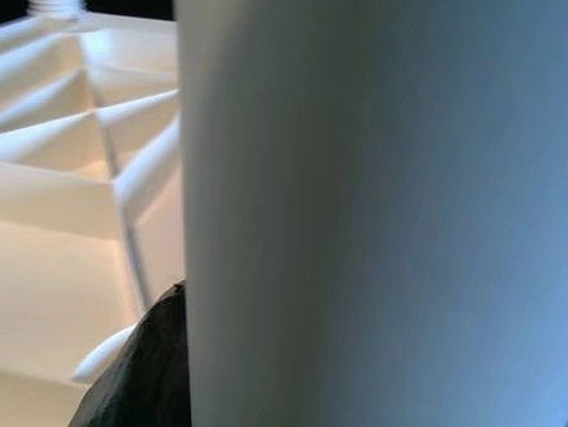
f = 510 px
1. Estimate depth: the surface at (x=153, y=360).
A: 6.4 cm
B: 21.7 cm
C: 11.8 cm
A: 6.4 cm
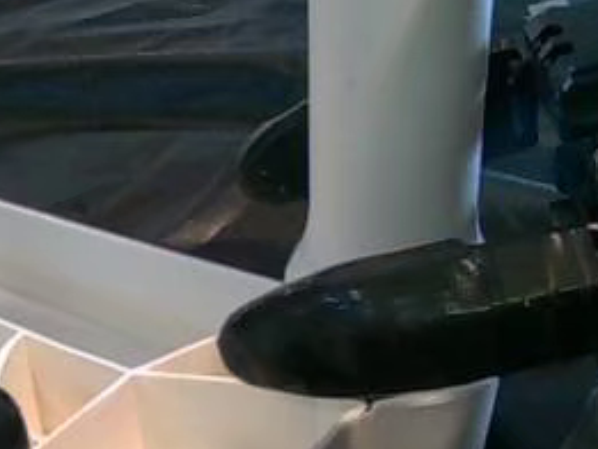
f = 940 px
2. Estimate depth: the surface at (x=395, y=395).
A: 9.1 cm
B: 18.1 cm
B: 18.1 cm
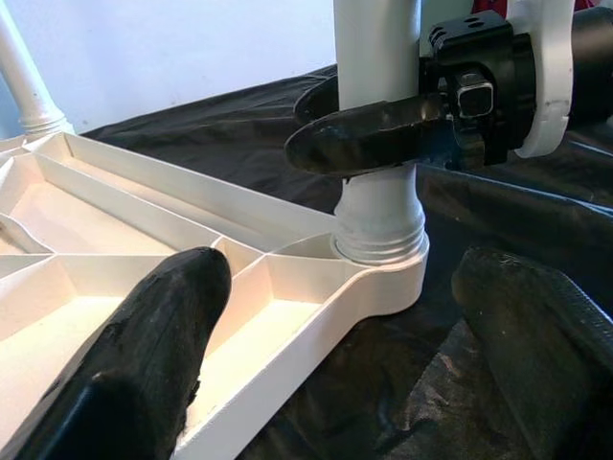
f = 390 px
3. Estimate depth: the surface at (x=55, y=20).
A: 13.5 cm
B: 26.1 cm
C: 7.0 cm
D: 50.6 cm
D: 50.6 cm
